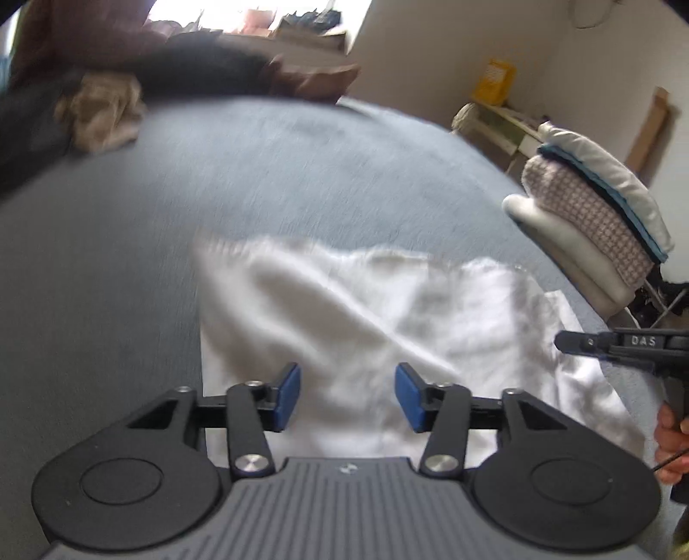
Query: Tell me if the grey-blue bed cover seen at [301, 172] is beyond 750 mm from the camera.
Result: No
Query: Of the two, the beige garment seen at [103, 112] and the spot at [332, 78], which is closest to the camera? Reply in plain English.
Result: Pretty sure it's the beige garment seen at [103, 112].
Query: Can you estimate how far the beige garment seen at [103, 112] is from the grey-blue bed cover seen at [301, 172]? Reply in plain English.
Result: Roughly 315 mm in a straight line.
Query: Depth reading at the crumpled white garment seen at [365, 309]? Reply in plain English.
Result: Estimated at 222 mm.
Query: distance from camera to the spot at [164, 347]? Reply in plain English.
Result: About 169 mm.
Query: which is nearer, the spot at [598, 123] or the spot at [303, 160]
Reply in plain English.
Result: The spot at [303, 160] is closer to the camera.
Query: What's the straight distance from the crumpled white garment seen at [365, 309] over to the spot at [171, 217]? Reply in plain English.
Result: Straight line: 187 mm.
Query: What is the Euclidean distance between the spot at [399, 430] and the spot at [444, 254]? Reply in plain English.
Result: Somewhere around 224 mm.
